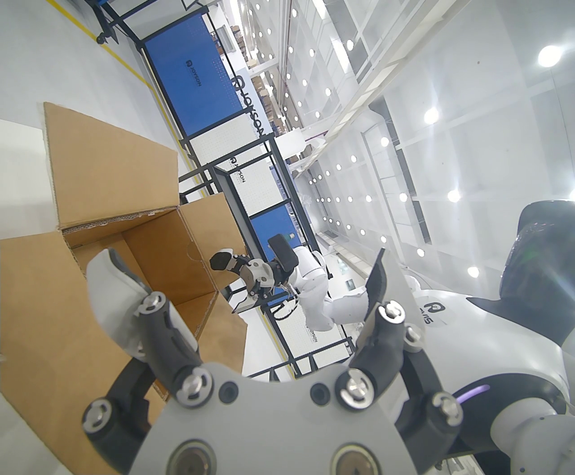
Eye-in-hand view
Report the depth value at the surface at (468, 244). About 417.9 cm.
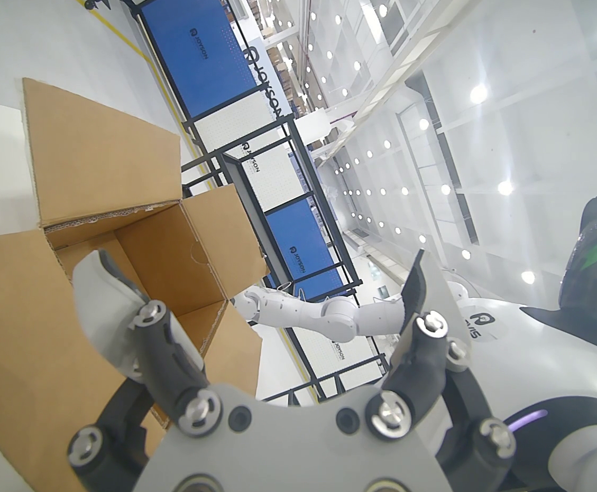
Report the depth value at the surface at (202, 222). About 51.7 cm.
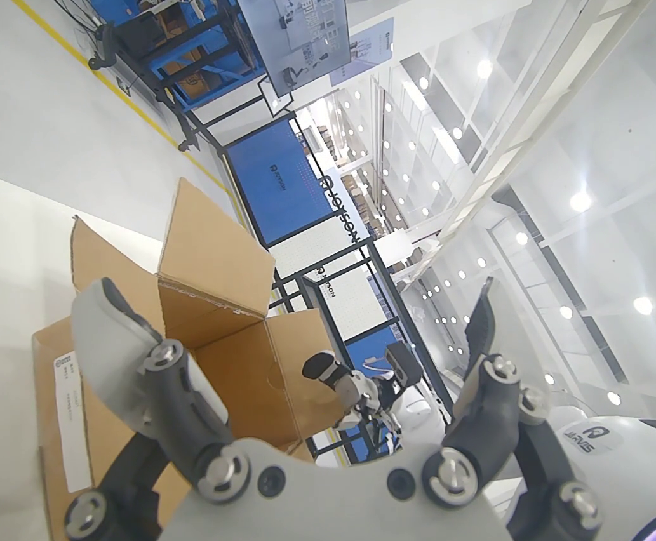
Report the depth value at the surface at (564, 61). About 357.3 cm.
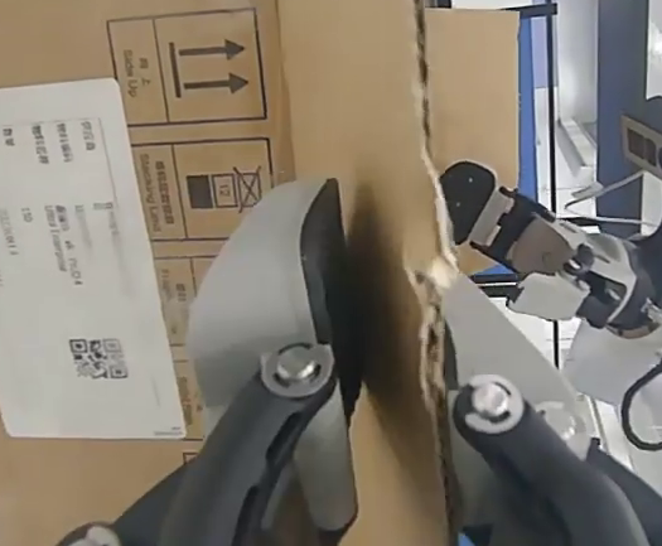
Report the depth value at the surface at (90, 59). About 17.9 cm.
